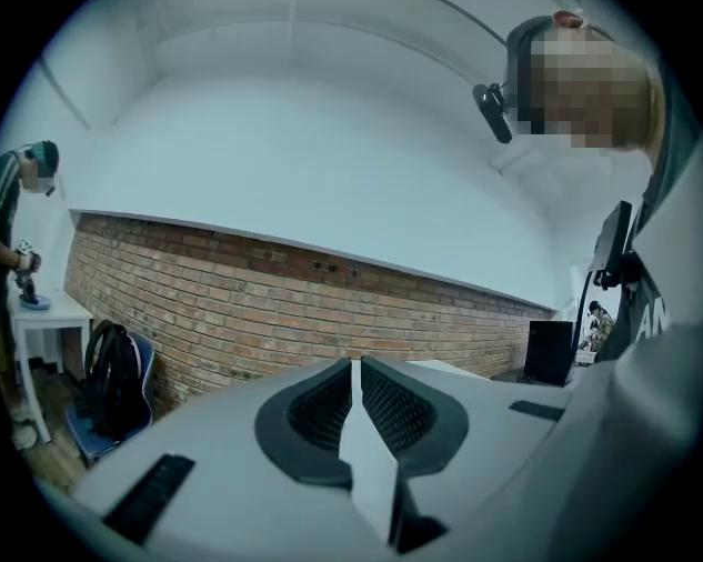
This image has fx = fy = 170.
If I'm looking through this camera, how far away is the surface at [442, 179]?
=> 99.3 cm.
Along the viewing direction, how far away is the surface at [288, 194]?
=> 69.8 cm.
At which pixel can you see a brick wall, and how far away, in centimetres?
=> [274, 319], 74.3 cm
